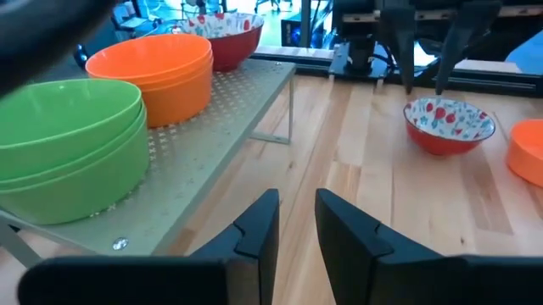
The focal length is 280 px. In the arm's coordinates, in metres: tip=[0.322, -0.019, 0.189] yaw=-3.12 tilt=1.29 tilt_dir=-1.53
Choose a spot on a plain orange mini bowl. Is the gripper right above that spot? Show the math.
Plain orange mini bowl: pixel (524, 152)
Where the gripper would land: below the picture
Offset right in the picture ≈ 0.313 m
Offset up in the picture ≈ 0.216 m
Picture right, in the arm's axes = (cos(yaw), sin(yaw)) = (cos(-3.12), sin(-3.12)) = (-1.000, -0.022)
Picture up, in the arm's axes = (-sin(yaw), cos(yaw)) = (0.022, -1.000)
Move = offset right · picture right + offset up · picture up = 0.313 · (-1.000, -0.022) + 0.216 · (0.022, -1.000) = (-0.308, -0.223) m
New position = tip + move = (0.322, -0.019) + (-0.308, -0.223) = (0.014, -0.242) m
Distance to move = √((-0.308)² + (-0.223)²) = 0.380 m
Lined up (within 0.02 m)? 0.380 ≥ 0.02, so no
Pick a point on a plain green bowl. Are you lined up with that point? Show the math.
Plain green bowl: pixel (61, 200)
Where the gripper would land: below the picture
Offset right in the picture ≈ -0.141 m
Offset up in the picture ≈ 0.040 m
Picture right, in the arm's axes = (cos(yaw), sin(yaw)) = (cos(-3.12), sin(-3.12)) = (-1.000, -0.022)
Picture up, in the arm's axes = (-sin(yaw), cos(yaw)) = (0.022, -1.000)
Move = offset right · picture right + offset up · picture up = -0.141 · (-1.000, -0.022) + 0.040 · (0.022, -1.000) = (0.142, -0.037) m
New position = tip + move = (0.322, -0.019) + (0.142, -0.037) = (0.464, -0.056) m
Distance to move = √(0.142² + (-0.037)²) = 0.147 m
Lined up (within 0.02 m)? 0.147 ≥ 0.02, so no
